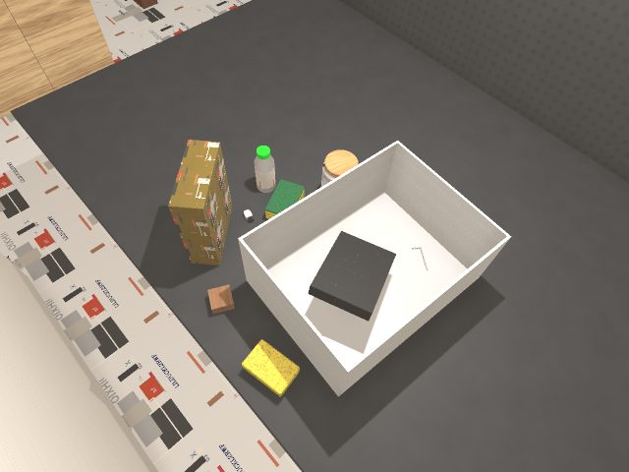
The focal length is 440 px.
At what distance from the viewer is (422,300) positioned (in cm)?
92.5

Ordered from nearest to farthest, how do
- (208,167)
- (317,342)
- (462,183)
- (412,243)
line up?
(317,342), (208,167), (412,243), (462,183)

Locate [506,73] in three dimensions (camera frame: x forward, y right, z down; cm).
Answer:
(119.8, 51.9, -43.9)

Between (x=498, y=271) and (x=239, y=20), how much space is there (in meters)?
1.098

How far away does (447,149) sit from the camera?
115.7 cm

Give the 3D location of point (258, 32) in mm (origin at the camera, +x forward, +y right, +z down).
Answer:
(1387, -174, -635)

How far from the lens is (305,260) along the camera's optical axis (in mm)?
964

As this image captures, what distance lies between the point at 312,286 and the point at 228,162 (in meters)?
0.452

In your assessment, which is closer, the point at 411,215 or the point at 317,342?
the point at 317,342

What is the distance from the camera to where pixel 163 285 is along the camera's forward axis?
36.30 inches

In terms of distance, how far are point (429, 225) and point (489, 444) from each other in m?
0.448

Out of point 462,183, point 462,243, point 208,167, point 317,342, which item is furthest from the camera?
point 462,183

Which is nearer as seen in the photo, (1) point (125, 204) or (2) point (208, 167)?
(2) point (208, 167)

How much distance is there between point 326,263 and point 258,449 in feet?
2.562

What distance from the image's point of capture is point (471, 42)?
1224mm

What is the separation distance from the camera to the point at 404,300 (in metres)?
0.923

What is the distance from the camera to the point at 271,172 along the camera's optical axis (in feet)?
3.306

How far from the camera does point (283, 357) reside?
82.3 cm

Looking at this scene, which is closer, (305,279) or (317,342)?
(317,342)

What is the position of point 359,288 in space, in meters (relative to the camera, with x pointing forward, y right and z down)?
(0.827, 0.083, 0.098)

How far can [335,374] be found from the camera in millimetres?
744

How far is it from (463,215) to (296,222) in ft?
1.096

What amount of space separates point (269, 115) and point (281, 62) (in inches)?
8.87
